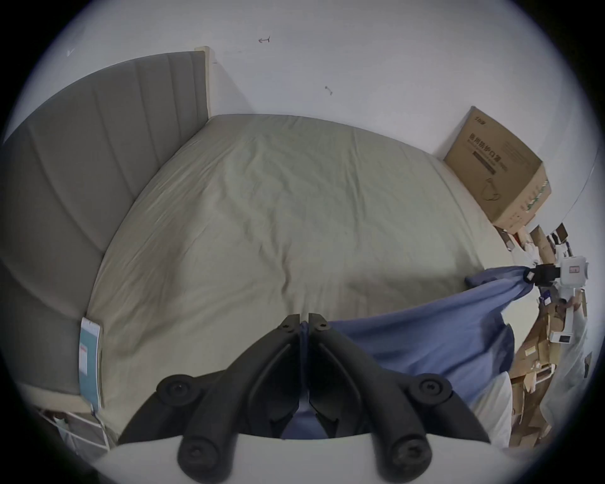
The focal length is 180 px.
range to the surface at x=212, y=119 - 647 millimeters
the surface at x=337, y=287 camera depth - 276 millimeters
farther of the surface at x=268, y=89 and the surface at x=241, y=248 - The surface at x=268, y=89
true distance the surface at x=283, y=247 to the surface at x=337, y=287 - 112 millimeters
